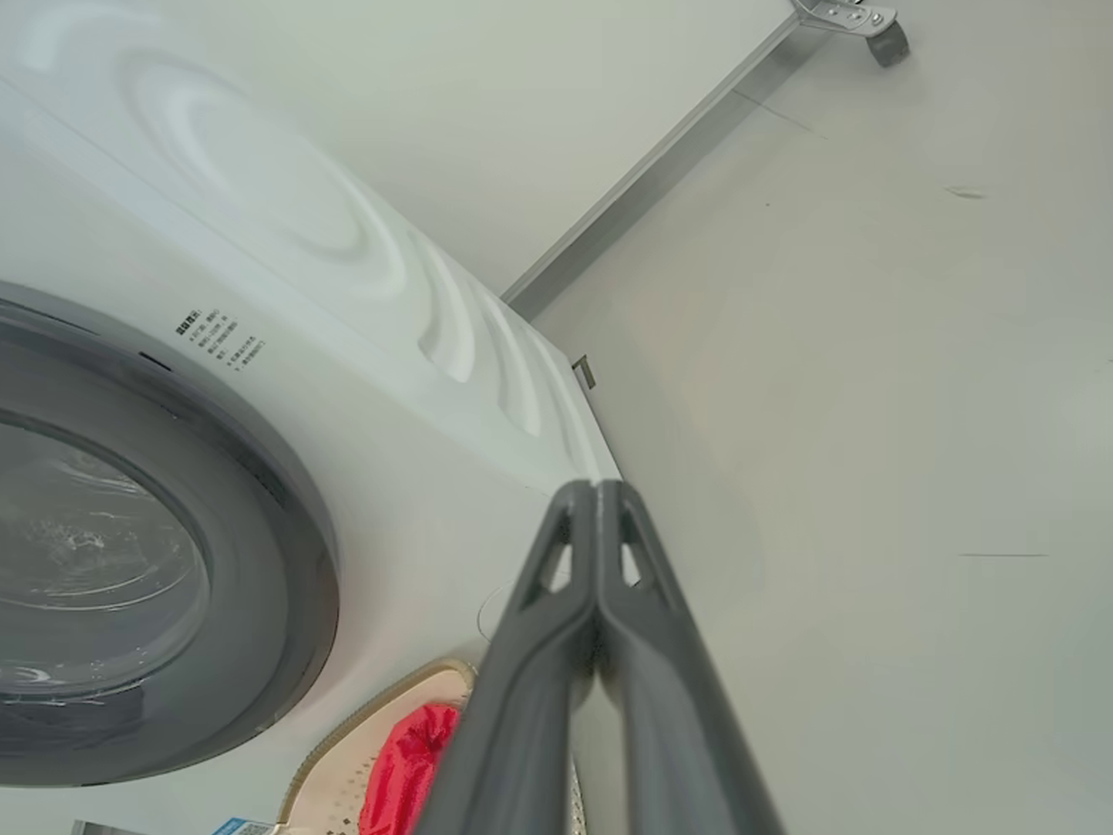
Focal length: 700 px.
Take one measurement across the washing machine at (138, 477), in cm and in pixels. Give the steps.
True span: about 73.1 cm
Opposite edges: (138, 2), (138, 830)
Span in the image = 830 - 2 = 828 px
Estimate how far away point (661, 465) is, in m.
0.693
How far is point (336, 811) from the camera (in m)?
0.640
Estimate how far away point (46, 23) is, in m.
0.400
